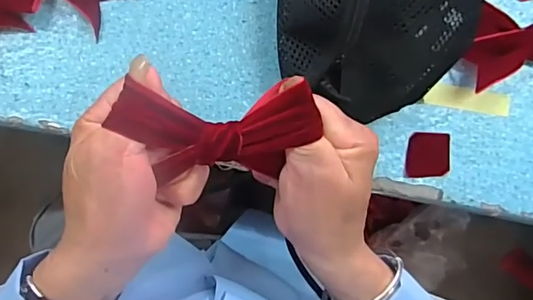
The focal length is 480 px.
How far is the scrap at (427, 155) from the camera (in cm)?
37.5
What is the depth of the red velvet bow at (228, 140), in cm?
26.5
